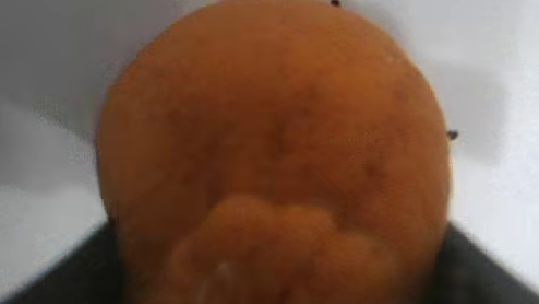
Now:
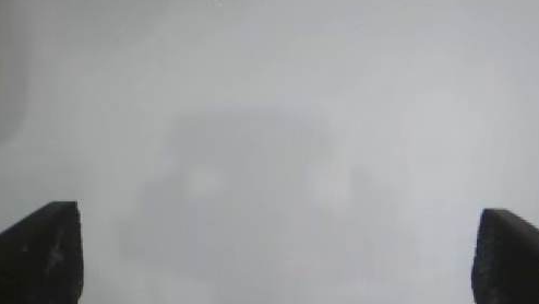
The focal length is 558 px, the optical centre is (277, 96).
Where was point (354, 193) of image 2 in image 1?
out of view
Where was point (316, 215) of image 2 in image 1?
out of view
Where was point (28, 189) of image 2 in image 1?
out of view
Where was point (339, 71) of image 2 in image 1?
out of view
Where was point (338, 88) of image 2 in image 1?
out of view
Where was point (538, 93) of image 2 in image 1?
out of view
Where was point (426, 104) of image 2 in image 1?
out of view
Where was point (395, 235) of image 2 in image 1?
out of view
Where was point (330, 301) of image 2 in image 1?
out of view
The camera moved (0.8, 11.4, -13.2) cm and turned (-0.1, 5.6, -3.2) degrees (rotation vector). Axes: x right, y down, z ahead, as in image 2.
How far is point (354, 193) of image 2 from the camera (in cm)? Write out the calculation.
Match in image 1: out of view, so can't triangulate
Estimated depth ≈ 32.8 cm
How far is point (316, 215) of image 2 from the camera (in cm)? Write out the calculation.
Match in image 1: out of view, so can't triangulate
Estimated depth ≈ 33.2 cm
